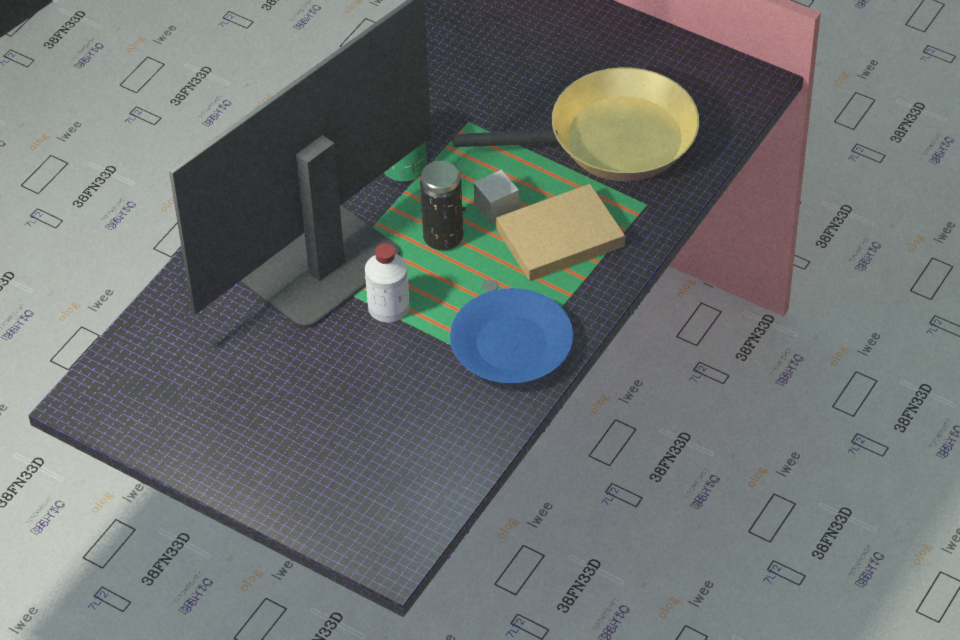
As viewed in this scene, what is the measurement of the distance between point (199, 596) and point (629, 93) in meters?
1.126

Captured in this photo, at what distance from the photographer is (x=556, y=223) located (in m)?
4.144

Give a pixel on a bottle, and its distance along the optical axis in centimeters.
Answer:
[387, 285], 398.9 centimeters

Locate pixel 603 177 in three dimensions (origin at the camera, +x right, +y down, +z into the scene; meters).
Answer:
(0.200, -0.231, 4.240)

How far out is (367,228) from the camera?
4.169 m

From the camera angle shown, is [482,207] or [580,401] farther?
[580,401]

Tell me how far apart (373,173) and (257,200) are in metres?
0.264

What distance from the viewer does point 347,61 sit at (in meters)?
3.875

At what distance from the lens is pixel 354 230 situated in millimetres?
4167

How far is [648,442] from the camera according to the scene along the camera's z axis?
4.673m

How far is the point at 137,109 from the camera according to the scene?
5.234 meters

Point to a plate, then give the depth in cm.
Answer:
(511, 335), 402.9 cm

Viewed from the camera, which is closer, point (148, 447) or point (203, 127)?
point (148, 447)

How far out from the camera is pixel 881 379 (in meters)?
4.754

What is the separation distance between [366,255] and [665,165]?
1.651ft

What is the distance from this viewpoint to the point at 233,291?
13.467 ft

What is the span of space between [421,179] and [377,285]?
190 millimetres

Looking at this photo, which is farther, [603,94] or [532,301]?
[603,94]

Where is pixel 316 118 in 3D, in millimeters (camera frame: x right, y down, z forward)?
(-243, -300, 3896)
